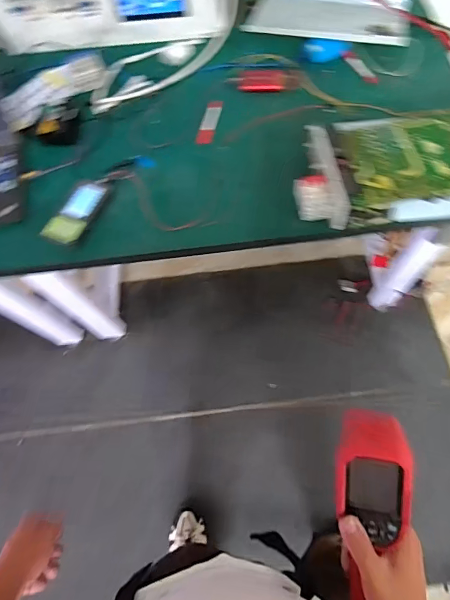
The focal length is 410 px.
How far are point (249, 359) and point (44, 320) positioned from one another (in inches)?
29.62

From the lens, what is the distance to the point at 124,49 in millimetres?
1012

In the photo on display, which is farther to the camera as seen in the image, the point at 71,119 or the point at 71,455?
the point at 71,455

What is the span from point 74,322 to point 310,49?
121.6cm

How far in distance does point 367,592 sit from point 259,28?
1.174 m

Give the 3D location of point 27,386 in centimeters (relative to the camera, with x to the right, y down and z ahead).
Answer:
(-72.1, 29.3, 162.8)

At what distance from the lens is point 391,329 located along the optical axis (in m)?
1.529

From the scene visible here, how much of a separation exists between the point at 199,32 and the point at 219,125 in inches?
12.89

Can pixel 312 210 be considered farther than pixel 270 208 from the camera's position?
No

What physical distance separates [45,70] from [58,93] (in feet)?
0.305

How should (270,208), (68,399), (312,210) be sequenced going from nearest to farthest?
(312,210)
(270,208)
(68,399)

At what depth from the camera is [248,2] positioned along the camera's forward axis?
105.2 centimetres

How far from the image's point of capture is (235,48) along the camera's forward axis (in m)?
1.002

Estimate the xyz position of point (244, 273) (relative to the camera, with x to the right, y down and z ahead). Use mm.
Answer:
(82, -123, 1649)

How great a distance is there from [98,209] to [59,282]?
66.0cm

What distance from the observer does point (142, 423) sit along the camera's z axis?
1491mm

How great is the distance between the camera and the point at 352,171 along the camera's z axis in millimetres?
762

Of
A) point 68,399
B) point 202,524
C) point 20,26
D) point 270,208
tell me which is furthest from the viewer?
point 68,399

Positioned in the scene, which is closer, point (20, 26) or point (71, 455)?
point (20, 26)

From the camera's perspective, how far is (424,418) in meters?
1.459

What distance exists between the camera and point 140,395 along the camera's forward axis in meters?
1.618

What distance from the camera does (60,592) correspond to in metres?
1.371

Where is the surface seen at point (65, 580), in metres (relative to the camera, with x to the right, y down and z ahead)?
(-0.456, 0.785, 1.386)
